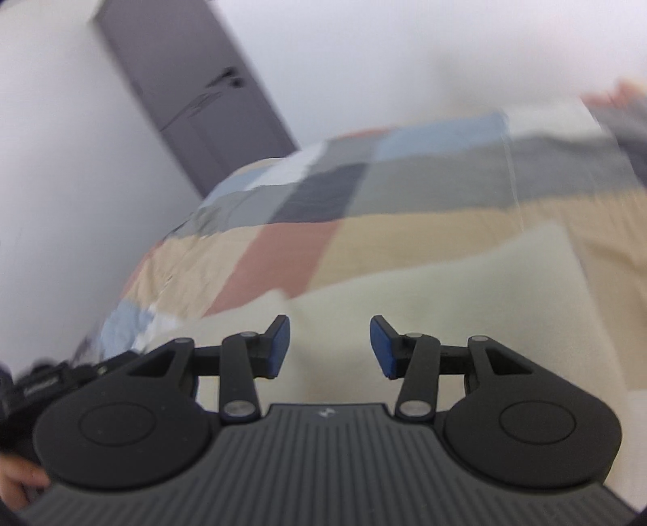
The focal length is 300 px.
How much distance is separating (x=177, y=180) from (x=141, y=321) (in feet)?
5.066

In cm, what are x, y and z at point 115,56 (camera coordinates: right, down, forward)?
(-134.6, -121.9, 125.1)

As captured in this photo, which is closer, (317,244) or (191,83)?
(317,244)

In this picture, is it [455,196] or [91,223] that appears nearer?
[455,196]

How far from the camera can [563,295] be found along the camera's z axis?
0.128 meters

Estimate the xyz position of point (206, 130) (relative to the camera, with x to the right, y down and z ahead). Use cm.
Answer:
(-67.0, -65.2, 147.3)

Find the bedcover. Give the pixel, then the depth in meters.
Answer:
[364, 190], 0.488 meters

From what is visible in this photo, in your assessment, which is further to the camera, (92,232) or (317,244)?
(92,232)

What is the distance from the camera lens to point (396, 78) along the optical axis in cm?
93.8

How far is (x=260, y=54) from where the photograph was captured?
3.422 ft

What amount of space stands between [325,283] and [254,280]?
0.439 ft

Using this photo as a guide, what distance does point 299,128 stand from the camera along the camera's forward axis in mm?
1261

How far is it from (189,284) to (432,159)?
49.2 centimetres

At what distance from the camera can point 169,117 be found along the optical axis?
58.67 inches

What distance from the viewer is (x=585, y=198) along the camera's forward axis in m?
0.248

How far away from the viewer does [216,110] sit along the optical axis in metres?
1.343

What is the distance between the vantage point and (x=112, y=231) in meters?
1.441

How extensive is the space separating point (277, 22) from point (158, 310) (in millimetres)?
1081

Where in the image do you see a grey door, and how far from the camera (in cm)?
(194, 93), 130.3 cm
